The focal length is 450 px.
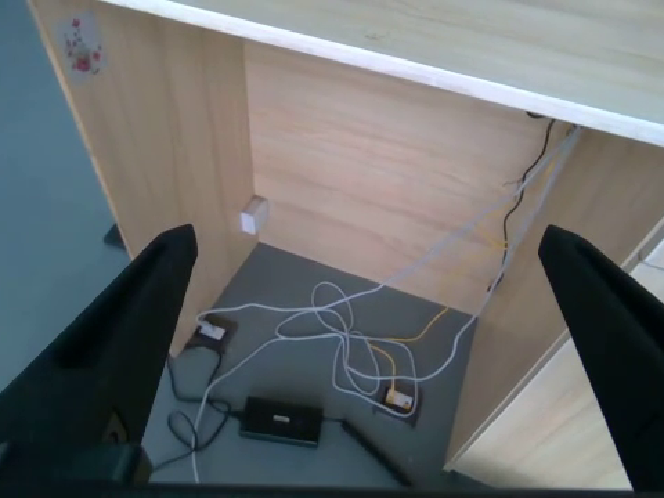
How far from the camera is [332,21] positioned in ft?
1.595

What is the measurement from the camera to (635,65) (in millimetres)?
467

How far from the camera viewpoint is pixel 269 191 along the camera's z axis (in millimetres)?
1318

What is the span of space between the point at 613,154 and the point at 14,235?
1.687m

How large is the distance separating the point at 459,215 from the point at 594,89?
73.2 cm

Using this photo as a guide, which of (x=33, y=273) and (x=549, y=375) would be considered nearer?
(x=549, y=375)

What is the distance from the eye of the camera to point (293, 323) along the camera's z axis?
4.428ft

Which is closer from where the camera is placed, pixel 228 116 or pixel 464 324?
pixel 228 116

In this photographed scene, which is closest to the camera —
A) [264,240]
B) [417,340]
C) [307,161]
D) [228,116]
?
[228,116]

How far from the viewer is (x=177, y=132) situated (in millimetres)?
921

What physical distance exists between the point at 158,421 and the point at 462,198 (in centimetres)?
94.7

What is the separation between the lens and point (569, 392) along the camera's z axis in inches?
27.94

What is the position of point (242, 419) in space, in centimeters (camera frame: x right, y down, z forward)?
(-22.3, 42.8, 113.8)

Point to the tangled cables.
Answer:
[360,346]

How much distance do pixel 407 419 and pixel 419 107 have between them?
782mm

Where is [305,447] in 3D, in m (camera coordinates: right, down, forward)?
(-0.068, 0.500, 1.140)

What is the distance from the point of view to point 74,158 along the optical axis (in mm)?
1728

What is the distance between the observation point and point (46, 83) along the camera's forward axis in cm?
200.8
